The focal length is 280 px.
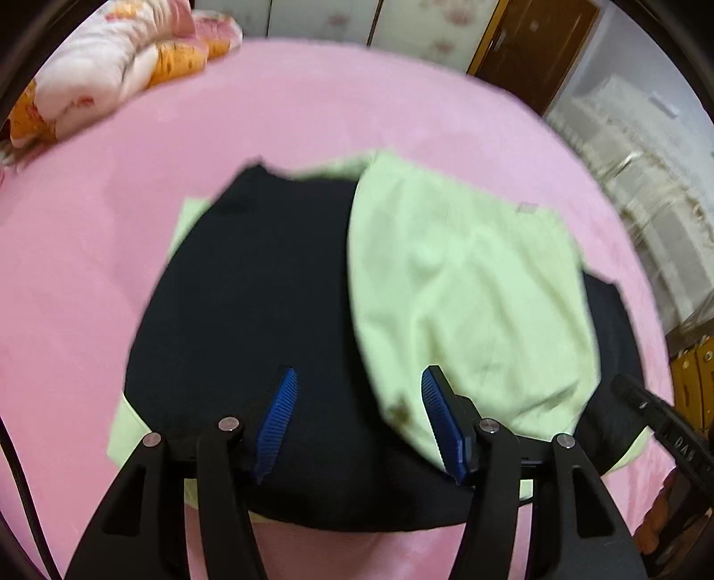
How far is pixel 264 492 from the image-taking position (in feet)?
0.349

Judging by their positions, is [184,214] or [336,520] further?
[184,214]

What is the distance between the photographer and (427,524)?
0.110 m

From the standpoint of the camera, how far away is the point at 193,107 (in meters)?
0.306

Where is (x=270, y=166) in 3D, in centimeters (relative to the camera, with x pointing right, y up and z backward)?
(-8.1, 13.1, -23.2)

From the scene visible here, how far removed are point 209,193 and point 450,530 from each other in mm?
306

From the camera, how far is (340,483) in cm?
11.6

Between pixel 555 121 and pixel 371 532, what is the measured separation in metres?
1.964

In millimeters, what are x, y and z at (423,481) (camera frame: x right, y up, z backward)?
(37, -95, -122)

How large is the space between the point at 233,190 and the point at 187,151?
133 millimetres

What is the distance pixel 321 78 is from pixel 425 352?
1.931 feet

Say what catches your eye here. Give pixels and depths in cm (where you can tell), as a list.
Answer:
- pink bedsheet (134,223): 16.7 cm
- black-and-green garment (276,290): 15.9 cm
- crumpled quilt (102,76)

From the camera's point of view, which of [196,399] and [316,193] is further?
[316,193]

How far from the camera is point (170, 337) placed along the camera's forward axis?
130 millimetres

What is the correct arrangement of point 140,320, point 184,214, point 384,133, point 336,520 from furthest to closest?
point 384,133 > point 184,214 > point 140,320 > point 336,520

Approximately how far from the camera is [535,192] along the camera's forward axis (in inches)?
13.02

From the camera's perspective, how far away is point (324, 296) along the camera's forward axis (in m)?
0.164

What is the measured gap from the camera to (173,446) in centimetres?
6.1
